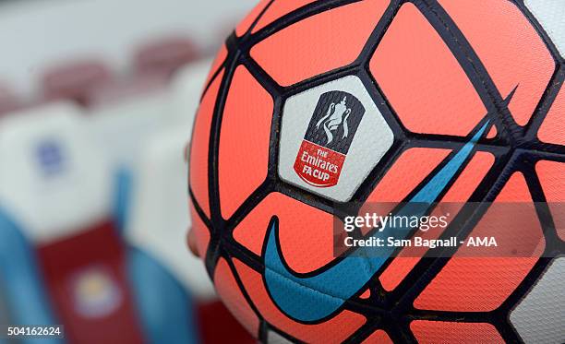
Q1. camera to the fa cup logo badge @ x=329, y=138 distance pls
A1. ~0.428 m.

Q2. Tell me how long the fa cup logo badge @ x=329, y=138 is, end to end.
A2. ~0.041 m.

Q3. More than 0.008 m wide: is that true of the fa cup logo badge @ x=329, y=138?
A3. Yes.

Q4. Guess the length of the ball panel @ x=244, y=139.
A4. ~0.065 m.

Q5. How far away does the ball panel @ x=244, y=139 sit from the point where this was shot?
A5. ~0.453 m.

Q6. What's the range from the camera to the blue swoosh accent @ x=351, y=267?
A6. ~0.435 m.

